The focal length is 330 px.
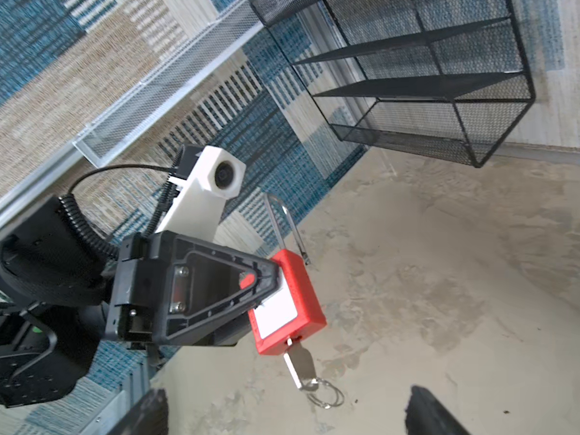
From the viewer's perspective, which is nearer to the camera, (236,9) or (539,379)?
(539,379)

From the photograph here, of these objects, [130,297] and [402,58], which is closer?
[130,297]

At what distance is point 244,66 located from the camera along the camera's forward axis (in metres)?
0.677

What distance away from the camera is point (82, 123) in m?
0.578

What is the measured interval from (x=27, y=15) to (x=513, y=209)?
76.9 centimetres

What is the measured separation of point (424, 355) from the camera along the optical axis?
383 mm

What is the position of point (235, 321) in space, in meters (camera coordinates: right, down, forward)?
(-0.037, 0.066, 0.218)

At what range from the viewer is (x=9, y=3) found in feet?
1.637

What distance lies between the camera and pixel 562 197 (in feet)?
1.359

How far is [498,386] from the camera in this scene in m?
0.322

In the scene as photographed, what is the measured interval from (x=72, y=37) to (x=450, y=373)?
716 mm

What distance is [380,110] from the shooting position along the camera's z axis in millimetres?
702

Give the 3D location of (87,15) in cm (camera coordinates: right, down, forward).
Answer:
(-33.6, -31.3, 54.4)

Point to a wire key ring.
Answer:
[325,393]

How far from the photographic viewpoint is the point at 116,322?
0.193m

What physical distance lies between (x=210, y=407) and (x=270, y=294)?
43.5cm

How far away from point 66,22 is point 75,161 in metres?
0.210

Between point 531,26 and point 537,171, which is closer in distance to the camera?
point 531,26
